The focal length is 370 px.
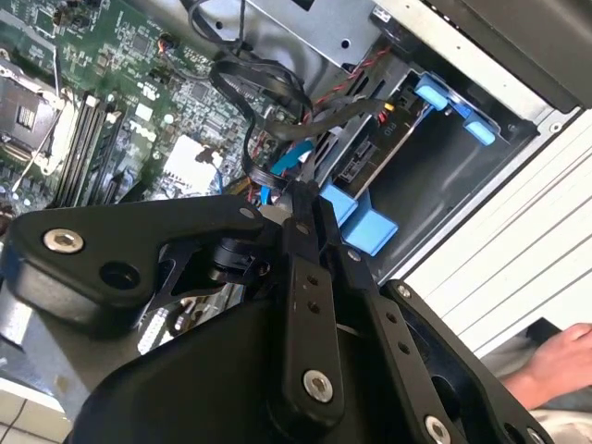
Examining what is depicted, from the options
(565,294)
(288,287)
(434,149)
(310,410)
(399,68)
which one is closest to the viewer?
(310,410)

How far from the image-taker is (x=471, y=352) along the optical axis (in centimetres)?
10.0

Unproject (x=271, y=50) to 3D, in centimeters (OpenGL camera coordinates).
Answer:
(-2.0, 14.5, -31.1)

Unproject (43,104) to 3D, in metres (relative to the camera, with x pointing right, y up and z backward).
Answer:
(-0.237, 0.109, -0.342)

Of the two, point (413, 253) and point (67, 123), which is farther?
point (67, 123)

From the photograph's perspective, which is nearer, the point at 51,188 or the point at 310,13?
the point at 310,13

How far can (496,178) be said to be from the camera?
0.613 ft

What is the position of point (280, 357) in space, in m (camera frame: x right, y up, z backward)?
(-0.003, -0.026, -0.070)

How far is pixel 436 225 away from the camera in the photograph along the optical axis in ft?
0.705

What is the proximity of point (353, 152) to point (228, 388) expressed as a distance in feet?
0.533

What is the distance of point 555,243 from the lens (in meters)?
0.388

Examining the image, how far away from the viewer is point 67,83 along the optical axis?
0.332m

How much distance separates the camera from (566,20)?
0.489ft

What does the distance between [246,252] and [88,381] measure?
0.055 metres

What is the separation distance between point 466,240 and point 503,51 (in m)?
0.278

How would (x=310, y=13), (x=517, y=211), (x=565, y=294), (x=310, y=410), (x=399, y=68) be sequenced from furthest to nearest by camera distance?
(x=565, y=294)
(x=517, y=211)
(x=310, y=13)
(x=399, y=68)
(x=310, y=410)

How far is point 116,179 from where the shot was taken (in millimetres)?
374

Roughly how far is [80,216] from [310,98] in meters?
0.275

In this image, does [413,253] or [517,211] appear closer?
[413,253]

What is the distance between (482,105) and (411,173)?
0.329 ft

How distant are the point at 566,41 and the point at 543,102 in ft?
0.081

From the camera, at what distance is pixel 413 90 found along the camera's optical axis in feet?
0.603

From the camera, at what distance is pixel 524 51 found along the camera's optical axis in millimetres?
153
